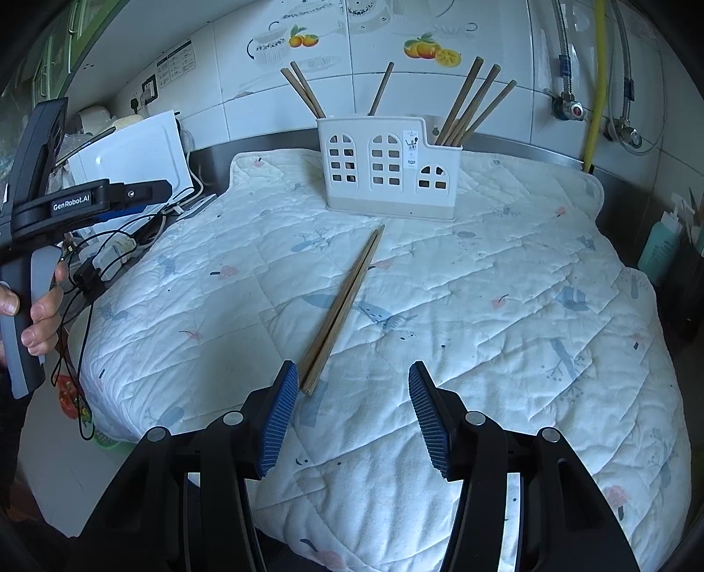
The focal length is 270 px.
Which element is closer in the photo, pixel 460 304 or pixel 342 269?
pixel 460 304

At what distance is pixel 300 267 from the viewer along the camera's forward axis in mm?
289

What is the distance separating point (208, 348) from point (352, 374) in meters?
0.129

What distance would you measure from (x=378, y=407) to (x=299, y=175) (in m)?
0.487

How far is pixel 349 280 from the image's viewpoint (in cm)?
26.1

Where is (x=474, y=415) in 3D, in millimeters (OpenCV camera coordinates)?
(40, 38, 76)

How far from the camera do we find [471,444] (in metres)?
0.067

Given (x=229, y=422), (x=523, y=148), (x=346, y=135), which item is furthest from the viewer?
(x=523, y=148)

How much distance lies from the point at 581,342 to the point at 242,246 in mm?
400

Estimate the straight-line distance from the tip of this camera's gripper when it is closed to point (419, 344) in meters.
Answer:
0.087

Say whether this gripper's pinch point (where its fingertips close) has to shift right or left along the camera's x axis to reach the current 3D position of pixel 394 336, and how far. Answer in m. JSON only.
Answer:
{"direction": "right", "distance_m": 0.032}

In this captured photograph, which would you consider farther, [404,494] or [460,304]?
[460,304]

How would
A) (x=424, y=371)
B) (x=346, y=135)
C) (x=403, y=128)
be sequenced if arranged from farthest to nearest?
(x=346, y=135)
(x=403, y=128)
(x=424, y=371)

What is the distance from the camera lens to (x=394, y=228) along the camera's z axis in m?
0.338

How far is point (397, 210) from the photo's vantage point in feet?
1.177

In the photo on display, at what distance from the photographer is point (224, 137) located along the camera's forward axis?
0.539 m

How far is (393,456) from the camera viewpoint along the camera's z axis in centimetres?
13.8

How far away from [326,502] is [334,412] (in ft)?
0.198

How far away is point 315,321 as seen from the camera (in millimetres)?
227

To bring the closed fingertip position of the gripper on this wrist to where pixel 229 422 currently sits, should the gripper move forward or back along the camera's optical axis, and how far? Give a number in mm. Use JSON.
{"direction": "back", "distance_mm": 56}

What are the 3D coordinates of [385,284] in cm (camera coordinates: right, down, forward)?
(3.3, -1.4, 25.6)

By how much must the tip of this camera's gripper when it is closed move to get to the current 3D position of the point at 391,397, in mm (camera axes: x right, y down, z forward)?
(26, 29, 41)

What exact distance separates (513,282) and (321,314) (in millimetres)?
195

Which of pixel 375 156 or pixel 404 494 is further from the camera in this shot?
pixel 375 156

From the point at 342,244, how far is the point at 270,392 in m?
0.246

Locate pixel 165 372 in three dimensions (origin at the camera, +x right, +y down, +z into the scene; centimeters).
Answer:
(-16.4, 6.4, 19.2)

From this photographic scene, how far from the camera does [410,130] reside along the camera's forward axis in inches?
10.90
